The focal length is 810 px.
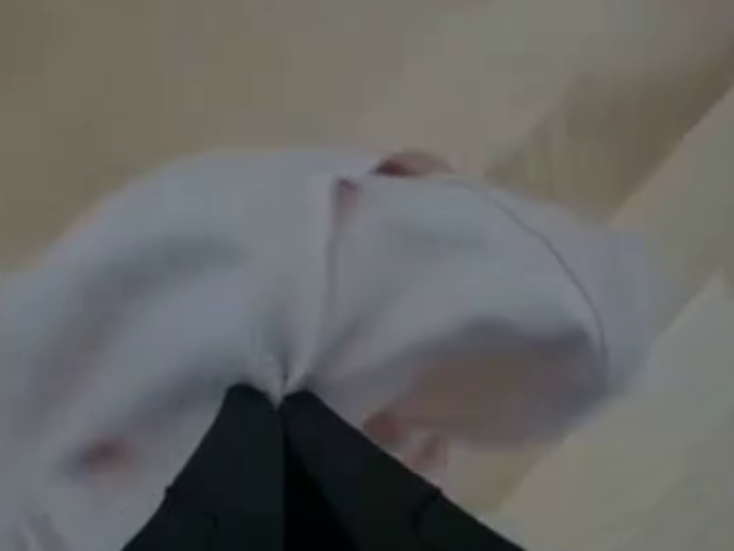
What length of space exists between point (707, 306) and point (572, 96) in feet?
0.299

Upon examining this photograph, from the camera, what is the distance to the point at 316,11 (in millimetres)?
284

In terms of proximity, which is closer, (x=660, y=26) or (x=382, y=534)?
(x=382, y=534)

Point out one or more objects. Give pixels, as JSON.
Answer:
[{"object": "pale pink garment", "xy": [276, 344]}]

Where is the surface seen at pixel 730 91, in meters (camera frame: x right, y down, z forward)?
(0.128, -0.066, 0.323)

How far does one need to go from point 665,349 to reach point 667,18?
11.9 centimetres

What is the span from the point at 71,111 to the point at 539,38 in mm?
166

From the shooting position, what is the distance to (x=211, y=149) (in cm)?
27.5

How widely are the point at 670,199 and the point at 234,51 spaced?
165 mm

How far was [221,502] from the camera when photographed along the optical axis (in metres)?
0.072

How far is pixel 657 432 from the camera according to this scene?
0.317 m

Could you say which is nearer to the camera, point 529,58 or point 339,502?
point 339,502

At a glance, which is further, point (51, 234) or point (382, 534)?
point (51, 234)

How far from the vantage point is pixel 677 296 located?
0.319 metres

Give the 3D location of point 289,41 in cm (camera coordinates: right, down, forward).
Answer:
(-2.8, -8.1, 28.1)

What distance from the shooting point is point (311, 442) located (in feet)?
0.289

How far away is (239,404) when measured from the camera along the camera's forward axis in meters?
0.100

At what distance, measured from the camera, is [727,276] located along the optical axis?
0.323m
